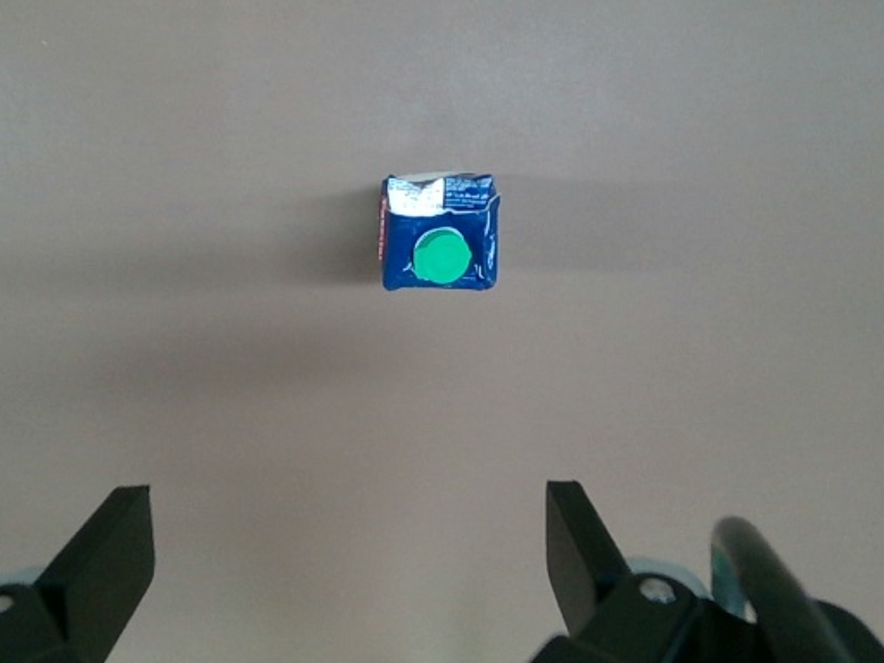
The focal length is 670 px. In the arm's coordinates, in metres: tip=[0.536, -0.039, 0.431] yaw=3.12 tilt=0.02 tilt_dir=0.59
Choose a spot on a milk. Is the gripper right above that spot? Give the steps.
Milk: at (442, 232)
Where the gripper would land: (386, 253)
Offset right in the image ≈ 0.037 m
Offset up in the image ≈ 0.040 m
Image right, in the arm's axes = (cos(yaw), sin(yaw)) = (cos(3.12), sin(3.12)) = (-1.000, 0.022)
Image up, in the arm's axes = (-sin(yaw), cos(yaw)) = (-0.022, -1.000)
Move = offset right × image right + offset up × image up = 0.037 × (-1.000, 0.022) + 0.040 × (-0.022, -1.000) = (-0.038, -0.039) m
Target = tip + move = (0.536, -0.039) + (-0.038, -0.039) = (0.498, -0.078) m
Distance to move = √((-0.038)² + (-0.039)²) = 0.054 m
Lined up (within 0.02 m)? 0.054 ≥ 0.02, so no
